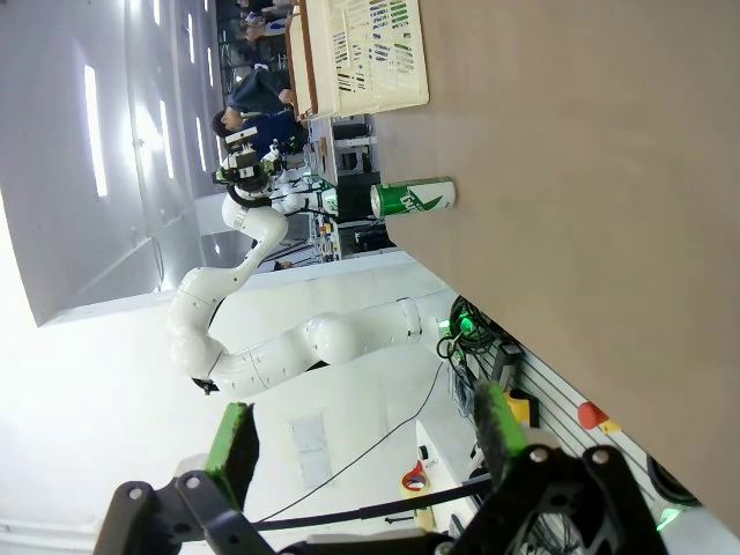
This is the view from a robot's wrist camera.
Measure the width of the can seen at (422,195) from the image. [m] Around 0.050 m
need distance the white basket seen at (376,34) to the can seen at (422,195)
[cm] Around 29.3 cm
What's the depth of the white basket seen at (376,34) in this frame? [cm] Around 61.5 cm
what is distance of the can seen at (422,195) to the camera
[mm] Around 641 mm
